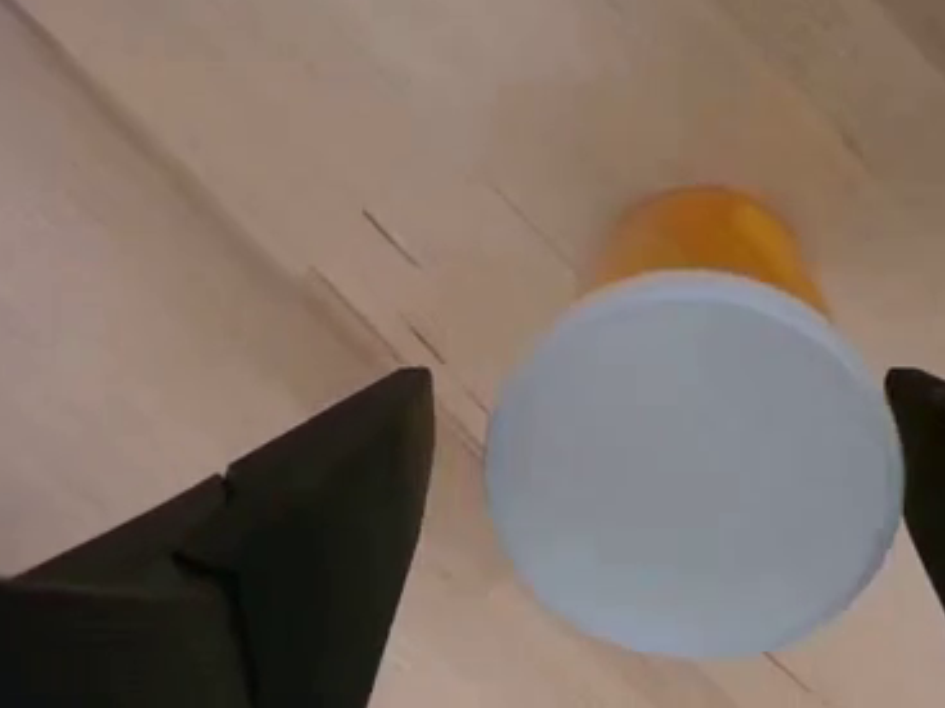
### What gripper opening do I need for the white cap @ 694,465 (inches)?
1.7in

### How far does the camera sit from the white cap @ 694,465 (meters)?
0.087m

